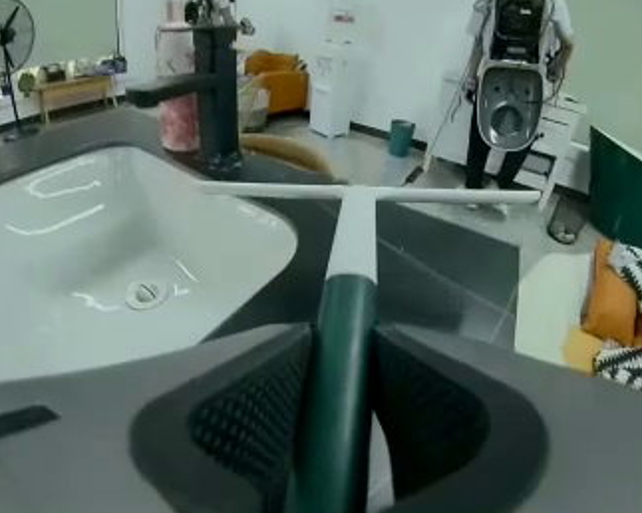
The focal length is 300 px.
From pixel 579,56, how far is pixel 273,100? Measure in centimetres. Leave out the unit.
275.6

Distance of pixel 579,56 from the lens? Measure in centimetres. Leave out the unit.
146.7

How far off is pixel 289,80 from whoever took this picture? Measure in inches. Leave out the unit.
103.2

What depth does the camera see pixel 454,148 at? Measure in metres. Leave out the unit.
2.020

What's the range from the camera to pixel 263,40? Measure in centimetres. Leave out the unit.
285.6

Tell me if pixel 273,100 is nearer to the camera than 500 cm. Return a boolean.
True

